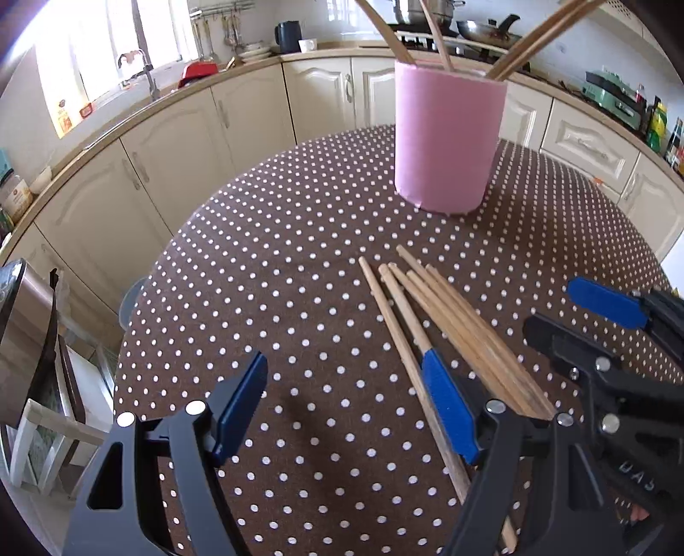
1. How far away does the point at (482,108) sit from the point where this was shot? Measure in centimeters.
11.8cm
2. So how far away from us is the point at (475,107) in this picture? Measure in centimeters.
11.8cm
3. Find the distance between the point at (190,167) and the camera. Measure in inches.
34.6in
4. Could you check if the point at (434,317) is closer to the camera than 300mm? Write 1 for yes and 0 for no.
1
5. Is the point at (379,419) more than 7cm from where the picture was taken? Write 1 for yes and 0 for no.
1
